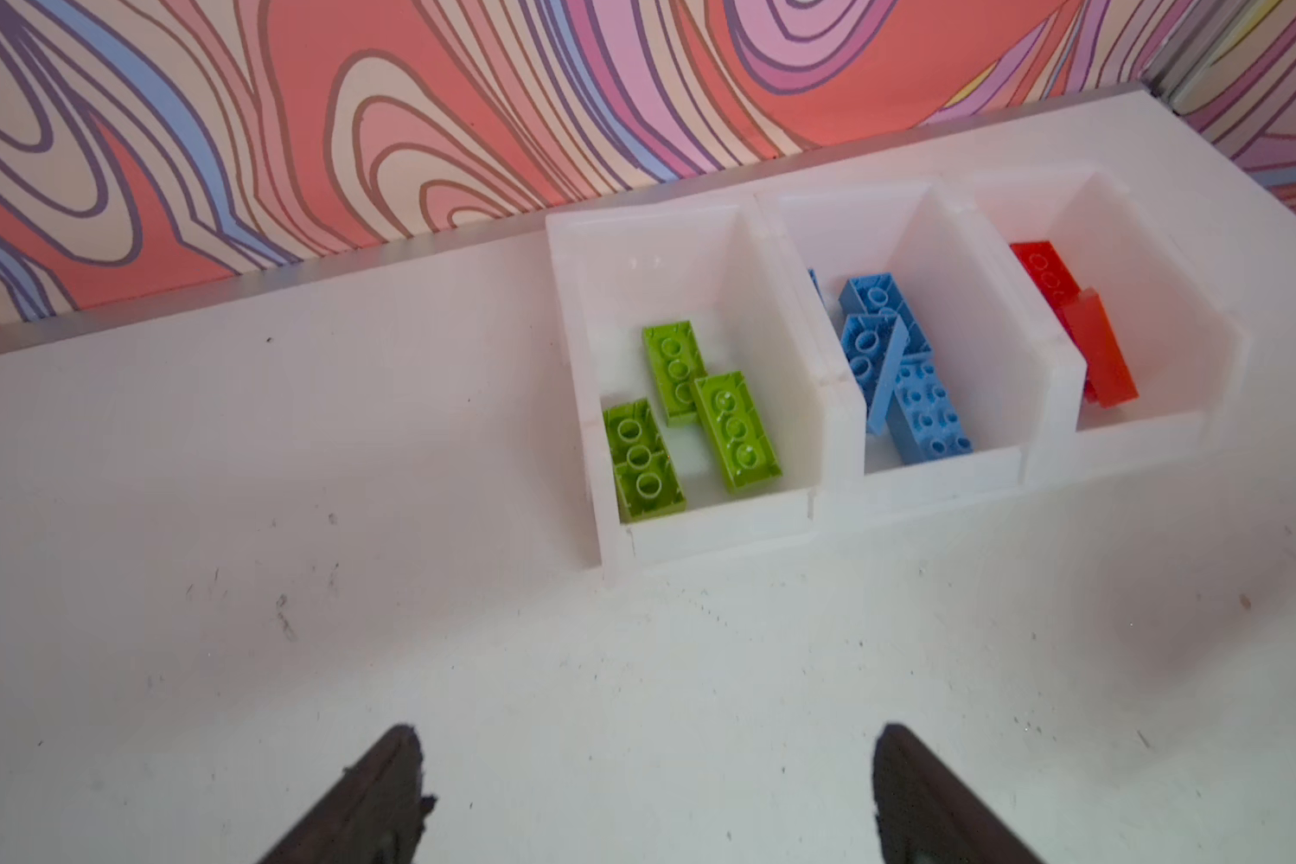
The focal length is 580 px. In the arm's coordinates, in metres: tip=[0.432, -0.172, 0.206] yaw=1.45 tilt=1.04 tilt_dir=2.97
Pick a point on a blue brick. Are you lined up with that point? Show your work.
Blue brick: at (876, 336)
Going straight down, the gripper lands at: (608, 806)
Error right in the picture ≈ 0.151 m
Error up in the picture ≈ 0.219 m
Picture right, in the arm's axes = (cos(yaw), sin(yaw)) = (cos(1.45), sin(1.45)) = (0.121, 0.993)
Picture up, in the arm's axes = (-sin(yaw), cos(yaw)) = (-0.993, 0.121)
Move = error right * picture right + error up * picture up = 0.151 * (0.121, 0.993) + 0.219 * (-0.993, 0.121) = (-0.199, 0.176) m
New position = tip + move = (0.432, -0.172) + (-0.199, 0.176) = (0.233, 0.004) m
Length of the move = sqrt((-0.199)^2 + 0.176^2) = 0.266 m
Lined up (within 0.02 m)? 0.266 >= 0.02, so no
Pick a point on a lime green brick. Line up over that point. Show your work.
Lime green brick: at (673, 349)
Going straight down, the gripper lands at: (608, 806)
Error right in the picture ≈ 0.035 m
Error up in the picture ≈ 0.228 m
Picture right, in the arm's axes = (cos(yaw), sin(yaw)) = (cos(1.45), sin(1.45)) = (0.121, 0.993)
Picture up, in the arm's axes = (-sin(yaw), cos(yaw)) = (-0.993, 0.121)
Move = error right * picture right + error up * picture up = 0.035 * (0.121, 0.993) + 0.228 * (-0.993, 0.121) = (-0.222, 0.062) m
New position = tip + move = (0.432, -0.172) + (-0.222, 0.062) = (0.210, -0.110) m
Length of the move = sqrt((-0.222)^2 + 0.062^2) = 0.230 m
Lined up to begin with (within 0.02 m)? 0.230 >= 0.02, so no
